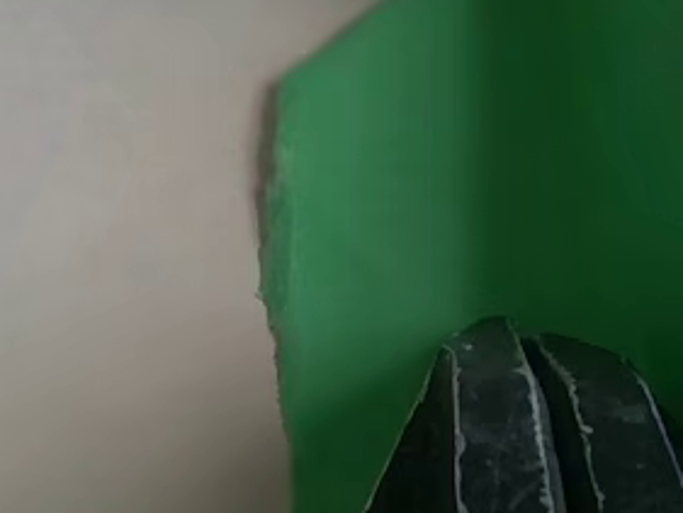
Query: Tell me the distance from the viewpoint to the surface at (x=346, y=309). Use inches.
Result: It's roughly 4.3 in from the lens.
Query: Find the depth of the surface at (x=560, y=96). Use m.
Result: 0.115 m.
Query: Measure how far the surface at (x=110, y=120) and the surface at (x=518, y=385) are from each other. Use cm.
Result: That's roughly 6.7 cm.
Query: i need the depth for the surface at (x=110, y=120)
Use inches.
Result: 4.8 in.
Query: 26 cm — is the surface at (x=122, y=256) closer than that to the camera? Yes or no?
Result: yes
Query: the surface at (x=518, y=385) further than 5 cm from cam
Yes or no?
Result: yes
